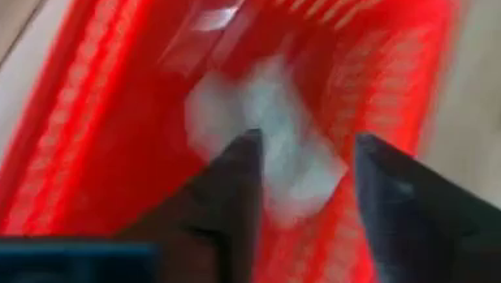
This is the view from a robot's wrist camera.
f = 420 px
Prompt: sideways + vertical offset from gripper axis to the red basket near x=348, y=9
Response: 0.8 inches to the right; 0.9 inches up

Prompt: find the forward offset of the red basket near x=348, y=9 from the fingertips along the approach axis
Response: 3.2 inches

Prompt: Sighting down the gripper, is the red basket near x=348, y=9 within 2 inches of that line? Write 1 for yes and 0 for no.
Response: 1

